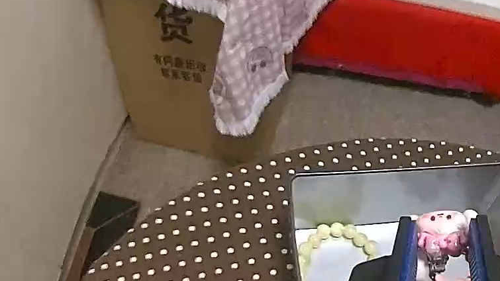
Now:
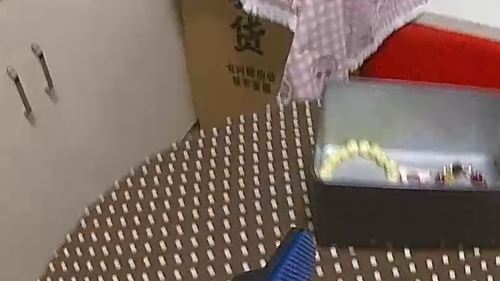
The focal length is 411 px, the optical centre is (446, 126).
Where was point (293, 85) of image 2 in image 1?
[227, 83]
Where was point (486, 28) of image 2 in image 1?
out of view
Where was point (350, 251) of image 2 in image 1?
out of view
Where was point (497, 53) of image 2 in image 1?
[437, 21]
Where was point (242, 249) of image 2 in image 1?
out of view
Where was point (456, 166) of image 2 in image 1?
hidden
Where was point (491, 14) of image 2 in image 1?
out of view
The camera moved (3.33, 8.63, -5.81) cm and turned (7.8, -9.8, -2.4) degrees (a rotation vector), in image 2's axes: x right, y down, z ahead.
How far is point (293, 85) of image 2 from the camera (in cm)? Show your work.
Same point in image 1: (227, 83)
Lens distortion: too large to triangulate
Depth by eye ≈ 79.2 cm
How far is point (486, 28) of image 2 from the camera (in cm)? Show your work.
Same point in image 1: out of view, so can't triangulate
Depth by eye ≈ 132.5 cm
